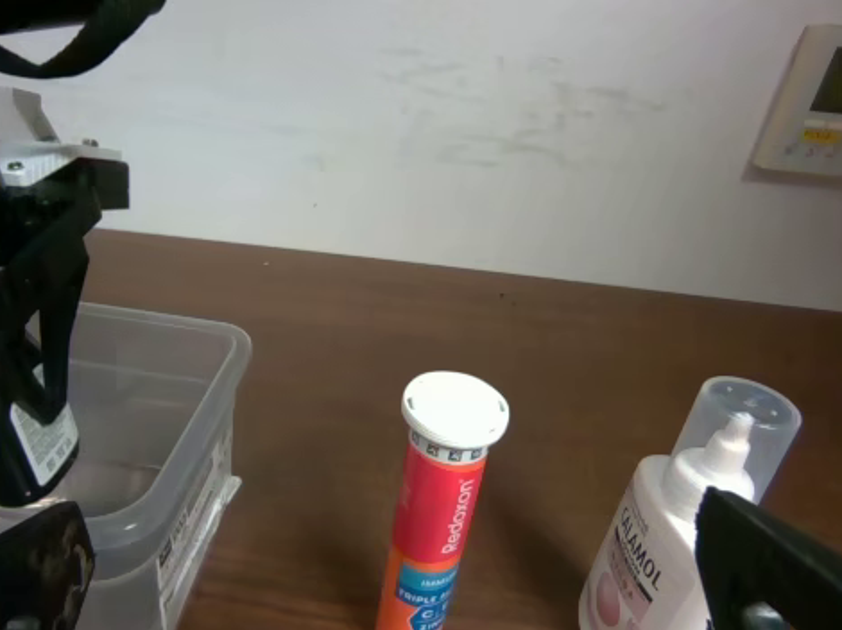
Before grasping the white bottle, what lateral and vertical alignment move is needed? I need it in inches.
right 4.1 and down 4.7
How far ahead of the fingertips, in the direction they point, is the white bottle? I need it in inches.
3.2
